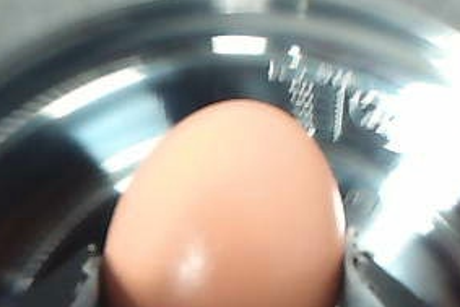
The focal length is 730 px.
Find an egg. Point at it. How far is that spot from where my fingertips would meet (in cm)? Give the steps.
Where the fingertips would meet: at (230, 265), depth ≈ 13.4 cm
Egg: at (221, 267), depth ≈ 11.1 cm
Ahead = object depth - fingertip depth = 11.1 - 13.4 = -2.3 cm
Right of the fingertips ≈ -0.1 cm
Down from the fingertips ≈ -0.4 cm
Distance = √(ahead² + right² + down²) = √((-2.3)² + (-0.1)² + (-0.4)²) = 2.3 cm
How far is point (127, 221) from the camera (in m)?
0.122
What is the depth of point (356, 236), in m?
0.247
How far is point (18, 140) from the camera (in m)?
0.234
